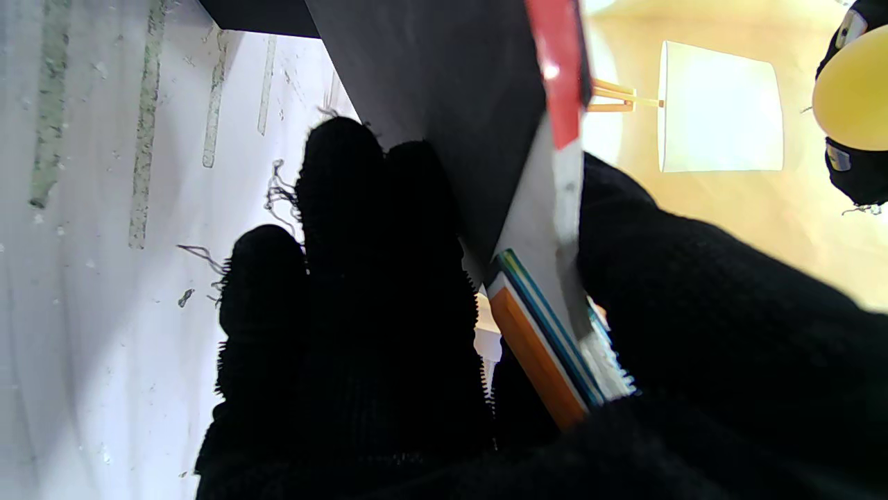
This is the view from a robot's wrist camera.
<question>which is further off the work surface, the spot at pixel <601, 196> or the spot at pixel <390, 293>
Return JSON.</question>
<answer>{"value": "spot at pixel <601, 196>"}</answer>
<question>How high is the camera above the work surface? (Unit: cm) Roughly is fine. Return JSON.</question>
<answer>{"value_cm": 16}</answer>
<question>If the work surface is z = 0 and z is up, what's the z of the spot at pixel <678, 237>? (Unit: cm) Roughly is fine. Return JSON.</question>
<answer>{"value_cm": 19}</answer>
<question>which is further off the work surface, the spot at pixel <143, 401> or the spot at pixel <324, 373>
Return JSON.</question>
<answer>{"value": "spot at pixel <324, 373>"}</answer>
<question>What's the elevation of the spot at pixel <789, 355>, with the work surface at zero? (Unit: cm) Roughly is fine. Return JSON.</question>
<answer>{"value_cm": 20}</answer>
